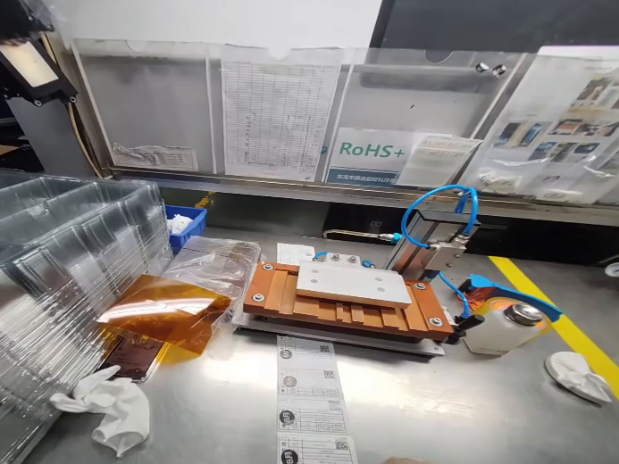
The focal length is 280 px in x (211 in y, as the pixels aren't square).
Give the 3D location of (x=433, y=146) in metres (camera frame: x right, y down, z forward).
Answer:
(0.224, -0.208, 0.611)

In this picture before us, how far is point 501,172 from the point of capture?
657 mm

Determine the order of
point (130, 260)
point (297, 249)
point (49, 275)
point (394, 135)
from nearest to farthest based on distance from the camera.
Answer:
point (49, 275) → point (130, 260) → point (394, 135) → point (297, 249)

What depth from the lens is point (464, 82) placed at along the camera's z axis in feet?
1.823

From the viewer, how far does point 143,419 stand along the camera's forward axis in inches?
10.90

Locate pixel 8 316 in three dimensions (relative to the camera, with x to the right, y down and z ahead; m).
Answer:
(-0.269, 0.099, 0.201)

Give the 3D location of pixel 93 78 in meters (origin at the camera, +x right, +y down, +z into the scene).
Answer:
(-0.419, -0.396, 0.535)

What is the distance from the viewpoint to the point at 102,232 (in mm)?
323

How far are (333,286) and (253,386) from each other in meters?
0.222

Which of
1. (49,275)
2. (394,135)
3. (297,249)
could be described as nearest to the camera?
(49,275)

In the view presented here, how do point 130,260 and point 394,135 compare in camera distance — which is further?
point 394,135

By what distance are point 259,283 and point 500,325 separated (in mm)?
374

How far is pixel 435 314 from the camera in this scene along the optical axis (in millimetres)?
445

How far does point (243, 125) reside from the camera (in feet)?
1.964

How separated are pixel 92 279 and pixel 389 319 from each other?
16.39 inches

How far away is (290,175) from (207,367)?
535 millimetres

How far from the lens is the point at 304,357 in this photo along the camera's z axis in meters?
0.418

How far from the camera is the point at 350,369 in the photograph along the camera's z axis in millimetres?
416

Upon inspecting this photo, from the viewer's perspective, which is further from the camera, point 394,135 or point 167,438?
point 394,135

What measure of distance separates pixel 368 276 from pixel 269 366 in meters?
0.243

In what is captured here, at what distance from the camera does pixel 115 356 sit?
0.361 metres

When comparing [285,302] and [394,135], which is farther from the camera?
[394,135]

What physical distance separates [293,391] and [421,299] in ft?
0.897
